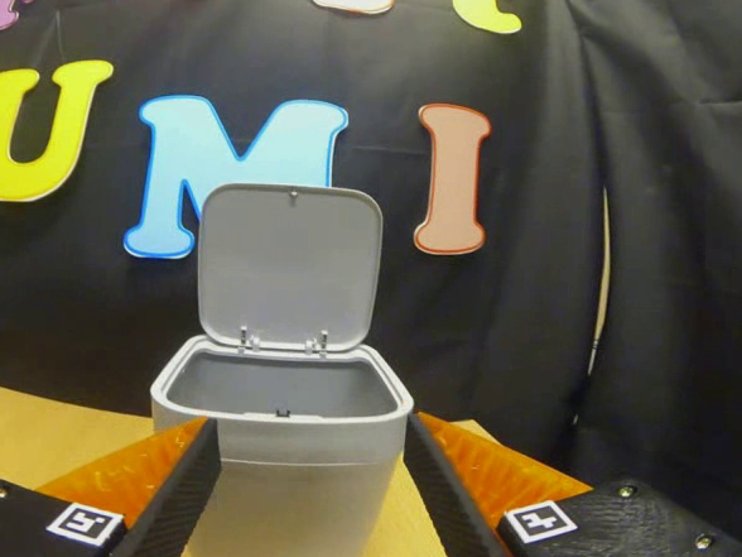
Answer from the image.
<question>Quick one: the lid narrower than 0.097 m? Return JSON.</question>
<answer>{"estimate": false}</answer>
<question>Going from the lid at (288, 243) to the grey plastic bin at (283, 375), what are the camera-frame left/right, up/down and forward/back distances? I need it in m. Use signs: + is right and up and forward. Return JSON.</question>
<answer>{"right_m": -0.009, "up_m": -0.179, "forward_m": 0.023}</answer>
